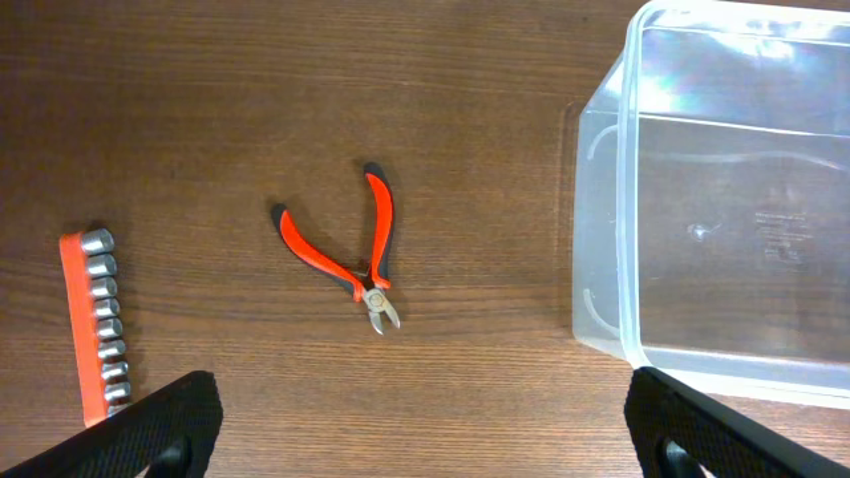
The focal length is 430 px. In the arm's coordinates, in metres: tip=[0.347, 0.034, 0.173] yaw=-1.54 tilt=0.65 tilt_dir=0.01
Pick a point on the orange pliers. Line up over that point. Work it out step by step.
Orange pliers: pixel (367, 291)
Going straight down, the gripper lands at: (421, 348)
Offset right in the image ~ -0.035 m
Offset up in the image ~ 0.035 m
Image right, in the arm's axes = (cos(yaw), sin(yaw)) = (cos(-1.54), sin(-1.54)) = (0.031, -1.000)
Image up, in the arm's axes = (-sin(yaw), cos(yaw)) = (1.000, 0.031)
Move = offset right * image right + offset up * image up = -0.035 * (0.031, -1.000) + 0.035 * (1.000, 0.031) = (0.034, 0.036) m
Target = tip + move = (0.347, 0.034) + (0.034, 0.036) = (0.381, 0.070) m
Length of the move = sqrt(0.034**2 + 0.036**2) = 0.050 m
Lined up before the move (within 0.02 m)? 0.050 >= 0.02, so no
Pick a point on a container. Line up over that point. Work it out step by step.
Container: pixel (712, 230)
Going straight down, the gripper lands at: (421, 348)
Offset right in the image ~ 0.199 m
Offset up in the image ~ 0.079 m
Image right, in the arm's axes = (cos(yaw), sin(yaw)) = (cos(-1.54), sin(-1.54)) = (0.031, -1.000)
Image up, in the arm's axes = (-sin(yaw), cos(yaw)) = (1.000, 0.031)
Move = offset right * image right + offset up * image up = 0.199 * (0.031, -1.000) + 0.079 * (1.000, 0.031) = (0.085, -0.197) m
Target = tip + move = (0.347, 0.034) + (0.085, -0.197) = (0.432, -0.163) m
Length of the move = sqrt(0.085**2 + (-0.197)**2) = 0.215 m
Lined up before the move (within 0.02 m)? 0.215 >= 0.02, so no
